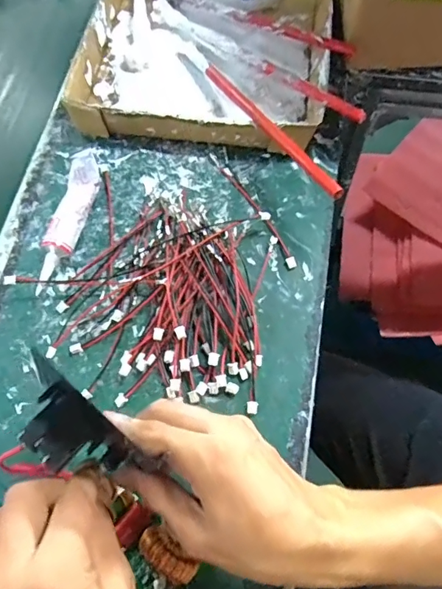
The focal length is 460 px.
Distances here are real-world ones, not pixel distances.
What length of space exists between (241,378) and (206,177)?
0.190 metres

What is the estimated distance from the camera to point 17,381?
357 millimetres

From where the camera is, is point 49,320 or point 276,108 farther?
point 276,108

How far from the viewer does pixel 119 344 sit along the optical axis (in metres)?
0.366

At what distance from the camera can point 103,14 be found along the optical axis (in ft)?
1.561

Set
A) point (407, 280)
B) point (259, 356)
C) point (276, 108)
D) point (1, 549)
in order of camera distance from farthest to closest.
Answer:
1. point (407, 280)
2. point (276, 108)
3. point (259, 356)
4. point (1, 549)

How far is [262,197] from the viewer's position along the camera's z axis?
41.3cm

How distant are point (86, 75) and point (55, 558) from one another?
42.5cm

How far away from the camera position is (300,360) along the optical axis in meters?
0.354

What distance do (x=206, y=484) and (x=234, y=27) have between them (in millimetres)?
458

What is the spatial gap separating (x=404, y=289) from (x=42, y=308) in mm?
740

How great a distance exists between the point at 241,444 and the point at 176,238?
7.48 inches

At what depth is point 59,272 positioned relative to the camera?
0.391 m

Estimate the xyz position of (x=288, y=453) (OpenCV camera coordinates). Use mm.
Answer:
(49, 114, 329)

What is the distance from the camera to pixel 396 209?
3.265ft

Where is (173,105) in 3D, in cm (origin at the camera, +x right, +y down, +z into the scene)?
(-4.8, -18.9, 45.8)

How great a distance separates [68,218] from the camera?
392 millimetres

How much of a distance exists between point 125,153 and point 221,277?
0.164 m

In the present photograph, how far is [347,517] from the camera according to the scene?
253mm

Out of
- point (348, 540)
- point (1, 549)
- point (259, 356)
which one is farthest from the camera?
point (259, 356)

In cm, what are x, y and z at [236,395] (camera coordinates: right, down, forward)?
(1.2, 7.7, 34.6)

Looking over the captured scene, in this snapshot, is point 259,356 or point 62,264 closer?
point 259,356
